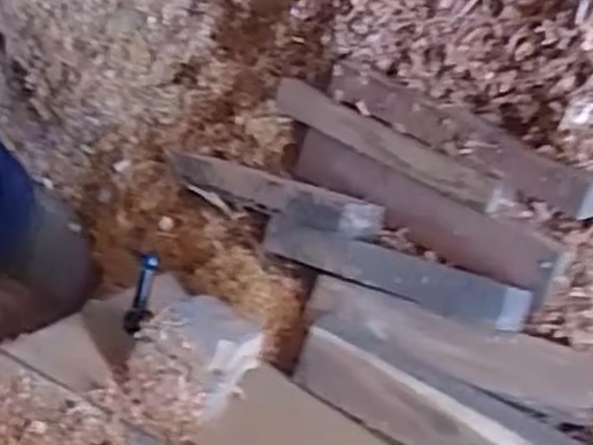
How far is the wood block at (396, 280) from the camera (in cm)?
78.9
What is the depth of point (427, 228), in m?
0.793
